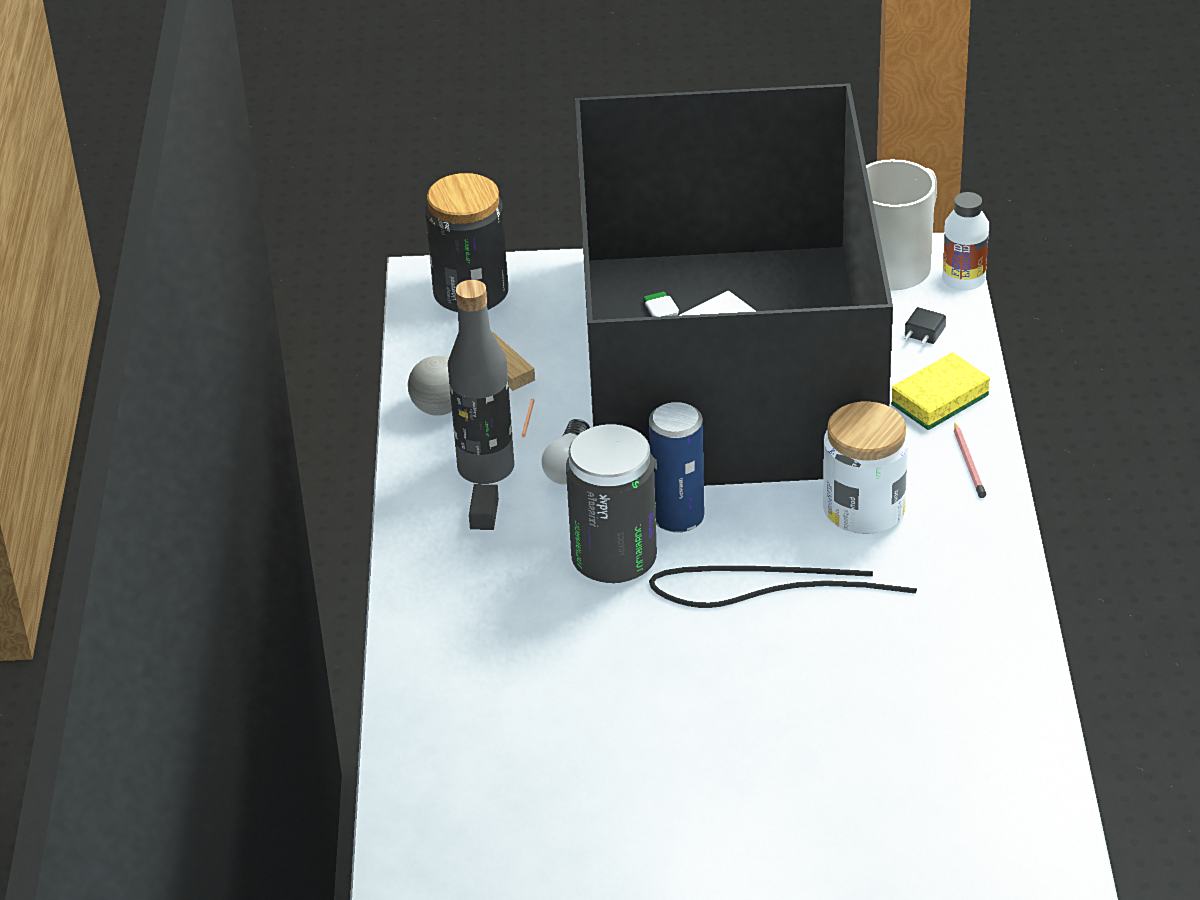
The plug near x=660, y=305 closer than 5 meters to the lens? Answer yes or no.
Yes
How far away does the bottle near x=479, y=392 sit from the point where this was shot? A rough figure will do.
Maybe 2.8 meters.
Am I right that the jar near x=466, y=237 is closer to the camera than pixel x=614, y=735, or not? Answer yes or no.
No
What is the distance between the camera and the can near x=677, y=466? A rough figure will do.
Around 2.8 meters.
